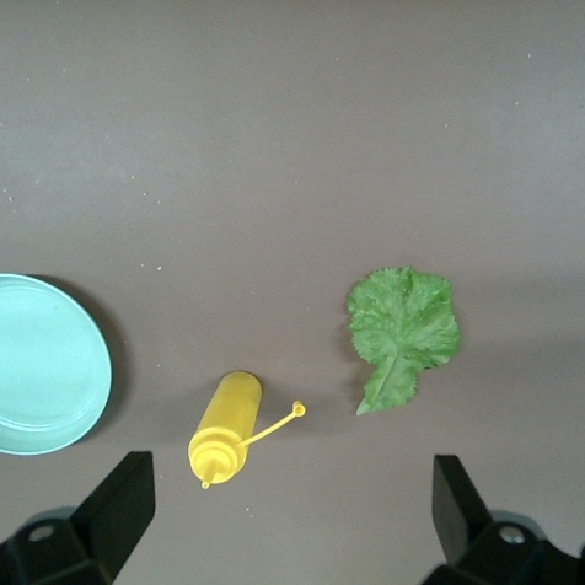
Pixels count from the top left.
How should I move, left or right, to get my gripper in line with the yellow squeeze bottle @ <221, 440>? Left, I think.
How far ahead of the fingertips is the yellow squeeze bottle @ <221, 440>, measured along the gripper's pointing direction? Something like 20.9 cm.
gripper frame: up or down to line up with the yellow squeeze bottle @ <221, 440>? You'd move down.
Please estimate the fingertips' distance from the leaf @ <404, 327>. roughly 34.8 cm
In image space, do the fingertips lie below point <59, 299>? Yes.
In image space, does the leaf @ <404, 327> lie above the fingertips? Yes.
